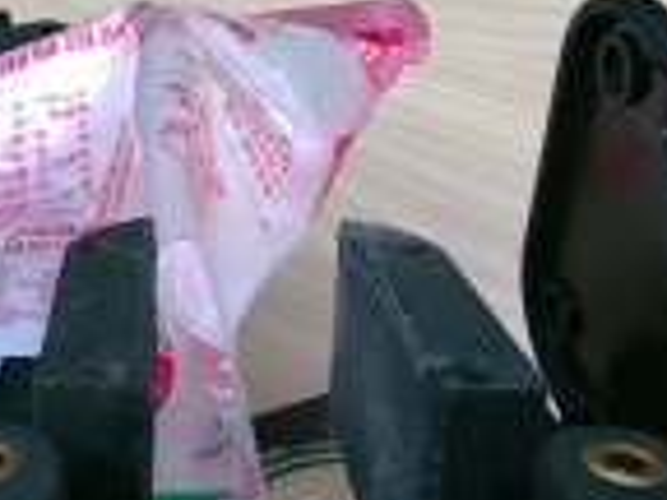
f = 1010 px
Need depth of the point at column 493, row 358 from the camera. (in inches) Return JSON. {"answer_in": 3.2}
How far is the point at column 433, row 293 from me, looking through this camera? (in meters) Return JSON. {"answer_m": 0.093}
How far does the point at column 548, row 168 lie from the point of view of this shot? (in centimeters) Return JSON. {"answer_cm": 16.7}
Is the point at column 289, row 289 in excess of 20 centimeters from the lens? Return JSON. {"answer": true}
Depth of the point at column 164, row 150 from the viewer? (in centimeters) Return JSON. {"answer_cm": 18.5}
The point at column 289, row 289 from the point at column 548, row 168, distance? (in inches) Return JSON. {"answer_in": 6.8}
